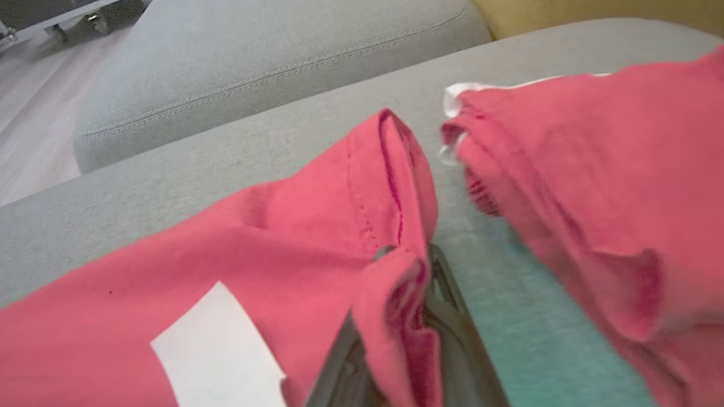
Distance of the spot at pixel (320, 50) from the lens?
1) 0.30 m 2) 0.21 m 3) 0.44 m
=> 3
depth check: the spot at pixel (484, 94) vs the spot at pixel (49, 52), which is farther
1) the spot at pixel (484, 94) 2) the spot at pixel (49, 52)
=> 2
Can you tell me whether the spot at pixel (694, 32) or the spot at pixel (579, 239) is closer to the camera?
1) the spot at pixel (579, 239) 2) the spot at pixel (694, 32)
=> 1
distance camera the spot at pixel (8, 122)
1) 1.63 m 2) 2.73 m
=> 1
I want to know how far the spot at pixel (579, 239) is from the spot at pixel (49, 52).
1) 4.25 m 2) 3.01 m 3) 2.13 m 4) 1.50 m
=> 2
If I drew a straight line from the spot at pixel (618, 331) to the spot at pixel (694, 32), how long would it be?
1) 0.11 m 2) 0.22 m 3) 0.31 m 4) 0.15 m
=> 3
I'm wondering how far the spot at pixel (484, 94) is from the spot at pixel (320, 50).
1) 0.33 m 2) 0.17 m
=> 1
